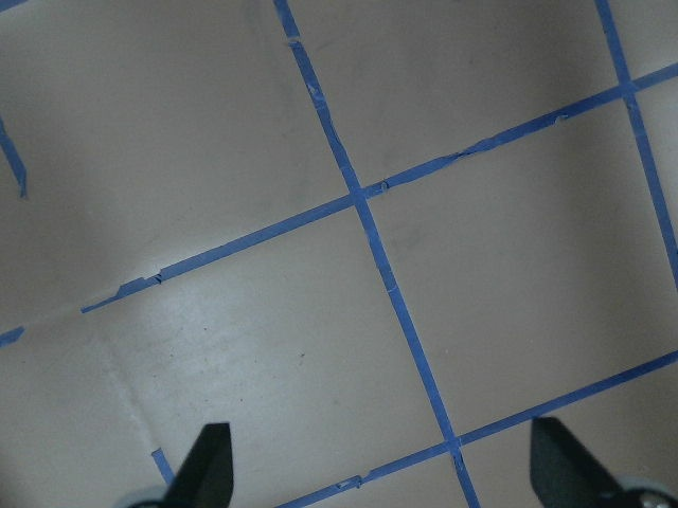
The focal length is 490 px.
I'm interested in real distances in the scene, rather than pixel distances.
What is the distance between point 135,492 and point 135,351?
134 millimetres

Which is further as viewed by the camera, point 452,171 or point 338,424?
point 338,424

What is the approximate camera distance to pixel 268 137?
0.398 meters

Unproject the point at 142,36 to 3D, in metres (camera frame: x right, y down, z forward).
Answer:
(-0.154, -0.169, 0.382)

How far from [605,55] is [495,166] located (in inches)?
4.90

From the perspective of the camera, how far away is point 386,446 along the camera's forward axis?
447mm

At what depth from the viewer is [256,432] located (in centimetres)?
43.9

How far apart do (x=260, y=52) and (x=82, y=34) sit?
5.41 inches

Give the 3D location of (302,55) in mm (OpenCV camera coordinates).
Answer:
(-31, -157, 389)

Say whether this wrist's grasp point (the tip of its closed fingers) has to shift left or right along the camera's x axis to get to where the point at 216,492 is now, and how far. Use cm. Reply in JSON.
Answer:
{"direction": "left", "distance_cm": 4.4}

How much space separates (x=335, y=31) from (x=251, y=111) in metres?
0.091

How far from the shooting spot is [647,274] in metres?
0.431

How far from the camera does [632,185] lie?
0.417m

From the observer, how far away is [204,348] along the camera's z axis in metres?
0.425

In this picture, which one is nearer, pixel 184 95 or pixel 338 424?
pixel 184 95

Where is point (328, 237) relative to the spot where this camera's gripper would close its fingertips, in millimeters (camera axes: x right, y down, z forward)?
(-22, -71, 253)

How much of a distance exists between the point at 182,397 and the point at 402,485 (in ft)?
0.705

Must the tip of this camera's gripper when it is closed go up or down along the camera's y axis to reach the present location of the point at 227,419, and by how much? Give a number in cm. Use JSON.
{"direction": "down", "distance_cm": 8.9}

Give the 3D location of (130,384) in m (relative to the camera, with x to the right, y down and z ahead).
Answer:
(-0.182, 0.113, 0.427)

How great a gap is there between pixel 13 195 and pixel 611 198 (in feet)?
1.627

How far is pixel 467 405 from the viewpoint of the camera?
0.444 metres

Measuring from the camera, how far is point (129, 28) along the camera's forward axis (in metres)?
0.380

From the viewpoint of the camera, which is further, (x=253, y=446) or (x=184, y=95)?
(x=253, y=446)

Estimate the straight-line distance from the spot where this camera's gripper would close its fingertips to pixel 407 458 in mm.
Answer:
321

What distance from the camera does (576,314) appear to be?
0.434 metres
